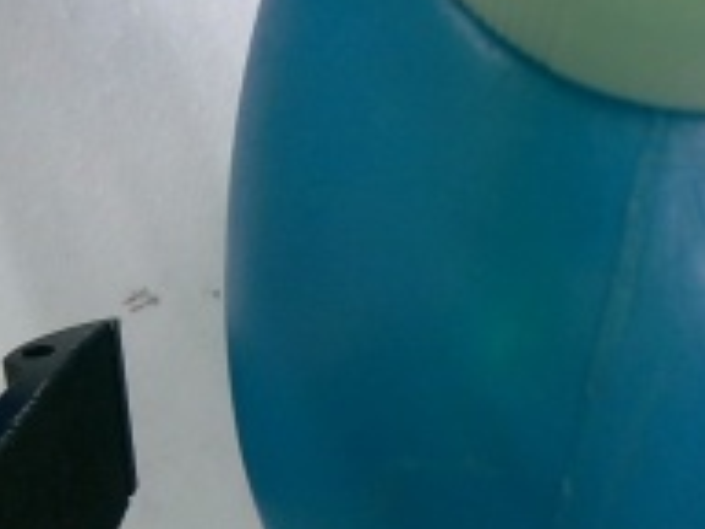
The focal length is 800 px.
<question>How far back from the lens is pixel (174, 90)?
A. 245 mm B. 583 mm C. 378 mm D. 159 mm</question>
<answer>A</answer>
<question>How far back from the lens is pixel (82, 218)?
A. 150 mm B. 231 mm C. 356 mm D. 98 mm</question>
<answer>B</answer>
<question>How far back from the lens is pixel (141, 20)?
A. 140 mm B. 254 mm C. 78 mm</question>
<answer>B</answer>
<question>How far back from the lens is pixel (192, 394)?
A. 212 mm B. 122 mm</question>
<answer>A</answer>
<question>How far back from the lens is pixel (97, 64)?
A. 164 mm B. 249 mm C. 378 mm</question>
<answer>B</answer>
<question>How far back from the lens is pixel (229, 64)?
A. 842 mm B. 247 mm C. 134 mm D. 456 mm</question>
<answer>B</answer>
